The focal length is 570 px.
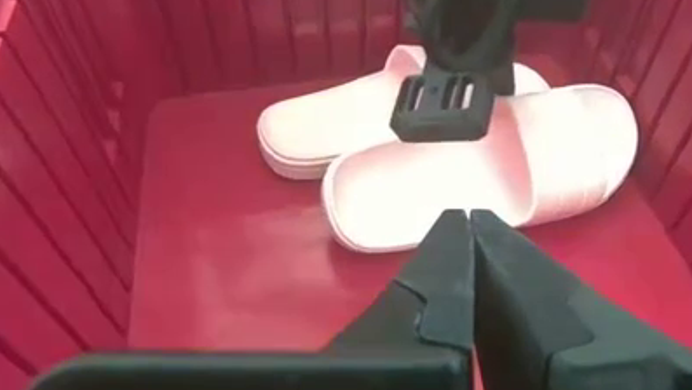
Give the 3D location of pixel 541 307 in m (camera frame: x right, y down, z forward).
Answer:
(0.024, 0.014, 0.068)

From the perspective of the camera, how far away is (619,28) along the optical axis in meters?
0.45

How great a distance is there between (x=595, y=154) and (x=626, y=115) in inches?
1.97

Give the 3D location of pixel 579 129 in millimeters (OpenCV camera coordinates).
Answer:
(180, -50, 418)

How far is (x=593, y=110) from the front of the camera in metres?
0.43

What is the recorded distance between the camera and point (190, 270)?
413 mm

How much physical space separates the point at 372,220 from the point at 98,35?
0.769 feet

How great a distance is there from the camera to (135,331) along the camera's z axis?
38.5cm

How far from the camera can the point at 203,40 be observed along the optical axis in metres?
0.49

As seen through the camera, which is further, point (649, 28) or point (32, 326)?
point (649, 28)

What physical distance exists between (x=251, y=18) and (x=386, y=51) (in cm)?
12.3

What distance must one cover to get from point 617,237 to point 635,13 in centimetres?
18.3

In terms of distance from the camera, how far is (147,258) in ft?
1.38

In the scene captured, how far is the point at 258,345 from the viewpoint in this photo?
1.244ft

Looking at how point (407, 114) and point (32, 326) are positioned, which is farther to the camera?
point (407, 114)

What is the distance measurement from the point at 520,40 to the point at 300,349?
1.198 ft

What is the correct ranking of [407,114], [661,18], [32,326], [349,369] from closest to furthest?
[349,369]
[32,326]
[407,114]
[661,18]

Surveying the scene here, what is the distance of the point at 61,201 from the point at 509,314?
0.29m

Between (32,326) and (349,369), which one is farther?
(32,326)

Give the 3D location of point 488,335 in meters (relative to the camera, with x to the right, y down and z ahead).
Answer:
(0.023, 0.022, 0.089)

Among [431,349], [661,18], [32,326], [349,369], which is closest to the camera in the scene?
[349,369]

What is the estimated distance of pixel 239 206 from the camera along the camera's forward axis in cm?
44.7

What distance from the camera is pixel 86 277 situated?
1.082 feet
